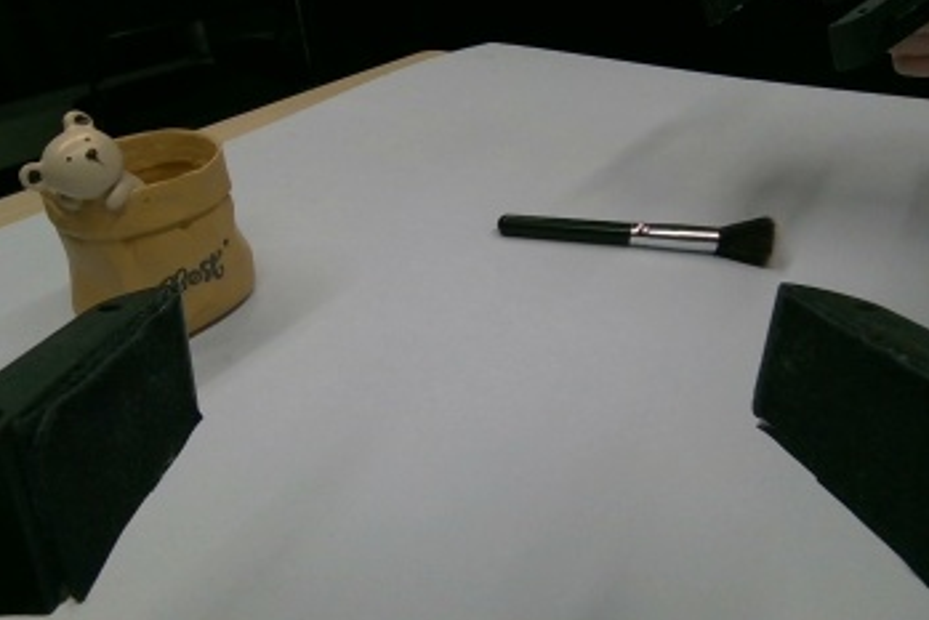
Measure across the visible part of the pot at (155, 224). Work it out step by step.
True size ≈ 7.3 cm
Edges: (66, 250), (231, 181)
Apparent size = √((231 - 66)² + (250 - 181)²) = 179 px
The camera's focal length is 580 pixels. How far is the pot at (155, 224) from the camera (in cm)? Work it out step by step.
Distance = focal length · true size / apparent size = 580 · 7.3 / 179 = 23.7 cm
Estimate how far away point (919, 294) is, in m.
0.284
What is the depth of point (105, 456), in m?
0.070
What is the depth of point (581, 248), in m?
0.327
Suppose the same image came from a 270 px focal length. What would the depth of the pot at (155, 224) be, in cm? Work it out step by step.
Distance = focal length · true size / apparent size = 270 · 7.3 / 179 = 11.0 cm
